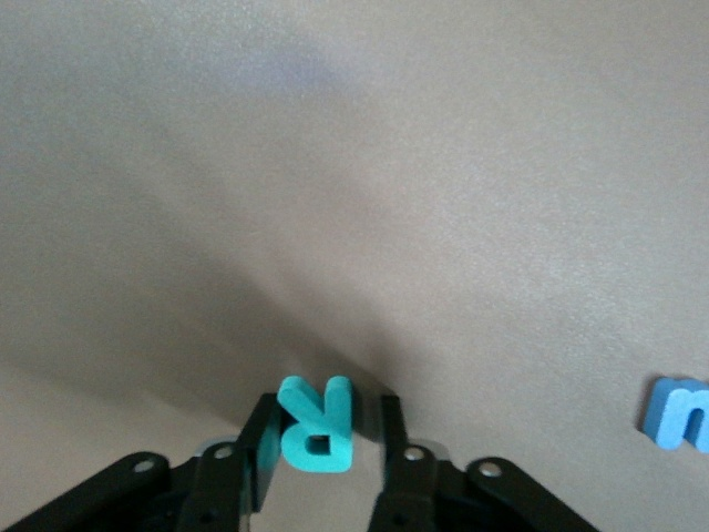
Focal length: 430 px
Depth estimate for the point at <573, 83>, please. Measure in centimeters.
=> 13.2
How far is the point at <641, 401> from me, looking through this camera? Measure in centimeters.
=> 15.5
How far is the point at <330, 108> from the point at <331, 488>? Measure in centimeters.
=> 13.7
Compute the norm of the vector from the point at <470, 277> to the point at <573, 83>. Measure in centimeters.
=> 6.8
